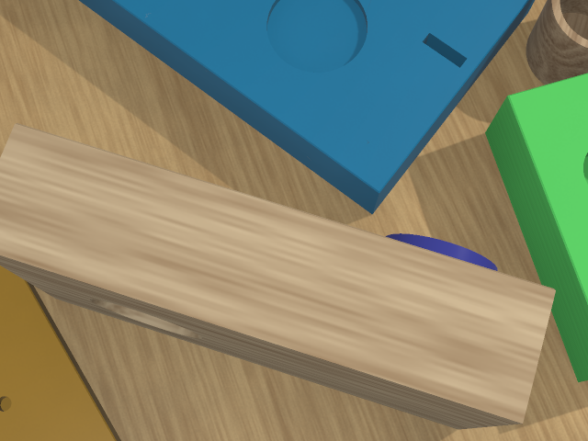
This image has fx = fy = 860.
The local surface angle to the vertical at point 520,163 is 0°.
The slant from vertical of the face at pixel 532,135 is 90°.
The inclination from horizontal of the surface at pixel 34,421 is 0°.
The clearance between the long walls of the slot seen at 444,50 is 0.005 meters.
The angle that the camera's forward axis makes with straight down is 15°.
